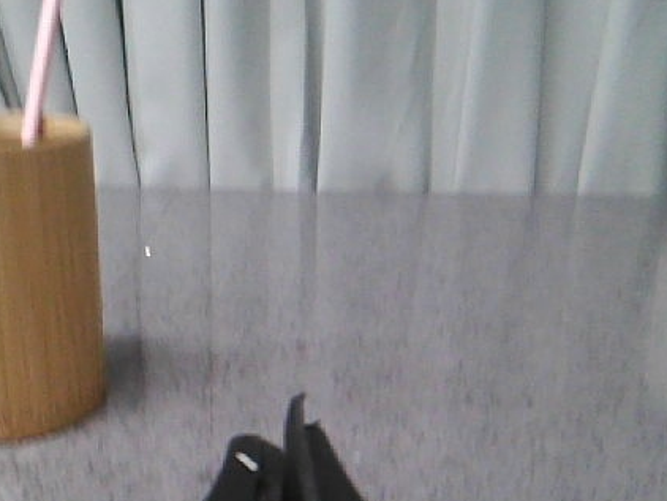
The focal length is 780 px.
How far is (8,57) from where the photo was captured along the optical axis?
72.8cm

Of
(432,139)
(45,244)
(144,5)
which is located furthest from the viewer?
(432,139)

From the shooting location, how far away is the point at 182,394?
0.382 metres

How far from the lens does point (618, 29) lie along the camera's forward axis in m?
0.733

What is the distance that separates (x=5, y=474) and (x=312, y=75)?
533 millimetres

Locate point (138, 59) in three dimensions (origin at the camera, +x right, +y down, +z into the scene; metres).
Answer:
(-0.186, -0.183, 0.739)

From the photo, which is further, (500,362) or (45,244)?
(500,362)

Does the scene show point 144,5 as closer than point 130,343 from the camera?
No

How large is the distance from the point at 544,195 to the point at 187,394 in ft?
1.706

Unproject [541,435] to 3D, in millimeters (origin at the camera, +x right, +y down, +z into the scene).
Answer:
(94, 85, 364)

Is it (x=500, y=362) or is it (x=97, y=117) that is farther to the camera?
(x=97, y=117)

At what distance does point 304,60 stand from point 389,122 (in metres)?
0.102

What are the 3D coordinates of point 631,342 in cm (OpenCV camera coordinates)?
(17.1, 5.3, 46.8)

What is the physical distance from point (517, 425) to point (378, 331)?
0.385 feet

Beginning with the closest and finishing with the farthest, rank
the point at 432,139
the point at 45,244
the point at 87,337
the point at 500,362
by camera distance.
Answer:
the point at 45,244 < the point at 87,337 < the point at 500,362 < the point at 432,139

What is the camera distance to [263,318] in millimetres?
477

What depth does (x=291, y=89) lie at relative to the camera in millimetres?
762

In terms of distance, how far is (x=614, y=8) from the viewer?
729mm

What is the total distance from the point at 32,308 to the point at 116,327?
0.137 metres

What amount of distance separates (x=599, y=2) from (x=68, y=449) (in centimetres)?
61.8

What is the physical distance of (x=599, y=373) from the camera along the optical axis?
42.6cm

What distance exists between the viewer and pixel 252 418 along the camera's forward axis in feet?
1.196

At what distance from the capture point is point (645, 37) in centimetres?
74.0
